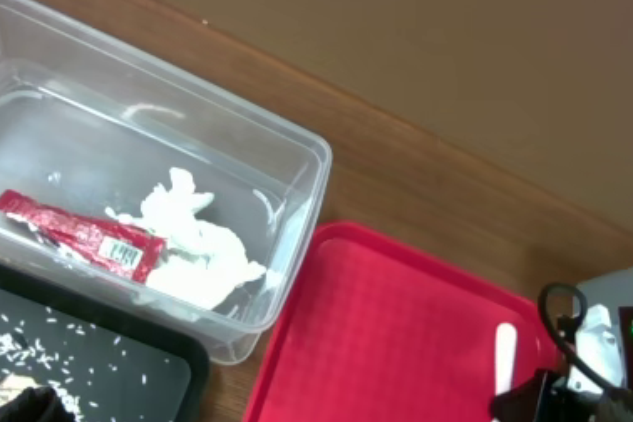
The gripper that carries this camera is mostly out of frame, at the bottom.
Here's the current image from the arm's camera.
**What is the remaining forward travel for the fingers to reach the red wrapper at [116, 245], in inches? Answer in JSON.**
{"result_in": 12.5}

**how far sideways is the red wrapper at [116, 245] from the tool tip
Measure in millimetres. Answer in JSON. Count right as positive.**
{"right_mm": -178}

